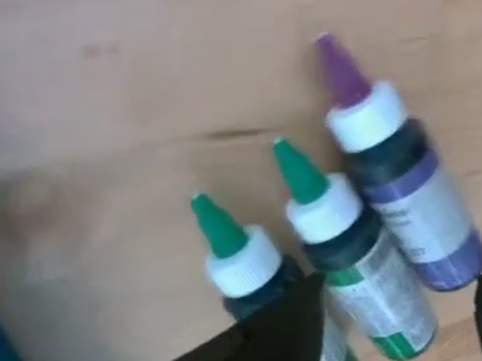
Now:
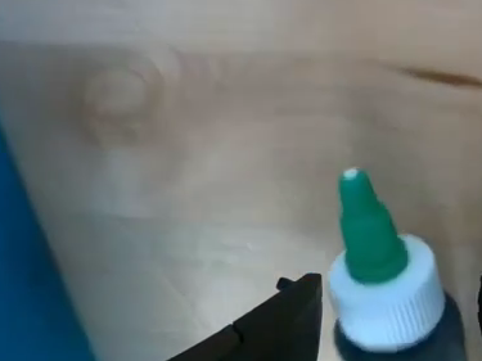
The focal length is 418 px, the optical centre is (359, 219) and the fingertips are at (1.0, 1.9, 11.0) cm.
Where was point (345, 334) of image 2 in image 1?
[224, 293]
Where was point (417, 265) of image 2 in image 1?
[255, 239]
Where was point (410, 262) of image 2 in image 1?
[250, 239]
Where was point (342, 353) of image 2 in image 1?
[224, 307]
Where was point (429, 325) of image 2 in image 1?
[273, 271]
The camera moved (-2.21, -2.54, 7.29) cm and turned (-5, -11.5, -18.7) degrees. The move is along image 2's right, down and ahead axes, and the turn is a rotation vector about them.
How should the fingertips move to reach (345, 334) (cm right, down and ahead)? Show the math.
In image 1: (224, 293)
Lens distortion: small
With the camera's turn undone = (224, 293) rotated by (5, 11.5, 18.7) degrees = (302, 223)
Parallax in y = 223 - 334 = -111 px
Pixels from centre = 223 - 219 = 4 px
Depth = (focal length * move down - pixels from centre * move ahead) / parallax = (418 * (-2.54) - 4 * 7.29) / (-111) = (-1061.72 - 29.16) / (-111) = -1090.88 / (-111) = 9.8 cm
Right of the camera = (x - centre x) * depth / focal length = (345 - 359) * 9.8 / 418 = -0.3 cm
Down from the camera = (y - centre y) * depth / focal length = (334 - 219) * 9.8 / 418 = 2.7 cm
From the fingertips = (right, down, depth) - fingertips = (-0.3, 2.7, 9.8) - (1.0, 1.9, 11.0) = (-1.3, 0.8, -1.2) cm
Would closing now pinch that exact spot? yes
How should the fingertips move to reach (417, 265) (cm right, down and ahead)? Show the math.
In image 1: (255, 239)
Lens distortion: small
With the camera's turn undone = (255, 239) rotated by (5, 11.5, 18.7) degrees = (344, 183)
Parallax in y = 183 - 265 = -82 px
Pixels from centre = 183 - 219 = -36 px
Depth = (focal length * move down - pixels from centre * move ahead) / parallax = (418 * (-2.54) - (-36) * 7.29) / (-82) = (-1061.72 - (-262.44)) / (-82) = -799.28 / (-82) = 9.7 cm
Right of the camera = (x - centre x) * depth / focal length = (417 - 359) * 9.7 / 418 = 1.3 cm
Down from the camera = (y - centre y) * depth / focal length = (265 - 219) * 9.7 / 418 = 1.1 cm
From the fingertips = (right, down, depth) - fingertips = (1.3, 1.1, 9.7) - (1.0, 1.9, 11.0) = (0.3, -0.8, -1.3) cm
Would closing now pinch that exact spot? maybe
